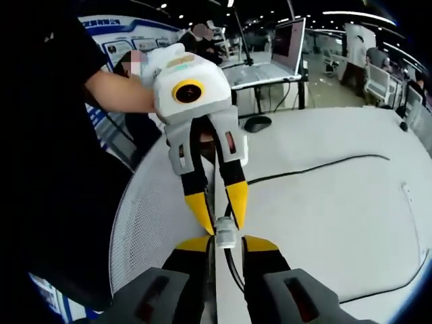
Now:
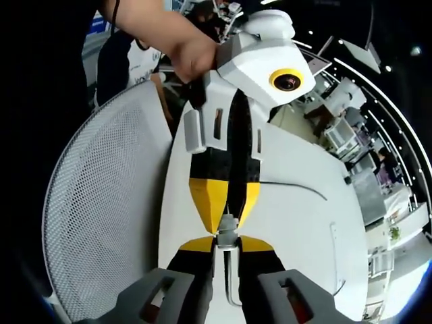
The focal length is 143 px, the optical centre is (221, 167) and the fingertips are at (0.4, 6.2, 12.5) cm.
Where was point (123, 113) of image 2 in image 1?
[155, 163]
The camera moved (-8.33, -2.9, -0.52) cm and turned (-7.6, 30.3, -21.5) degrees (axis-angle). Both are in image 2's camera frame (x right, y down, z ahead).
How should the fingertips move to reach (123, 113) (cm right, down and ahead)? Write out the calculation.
Same point in image 1: (155, 163)
Lens distortion: too large to triangulate
Depth by eye ~ 17.4 cm
Right of the camera ~ -15.6 cm
Down from the camera ~ -8.6 cm
Offset = (right, down, depth) - fingertips = (-15.6, -8.6, 17.4) - (0.4, 6.2, 12.5) = (-16.0, -14.8, 4.9) cm
Between the fingers? no
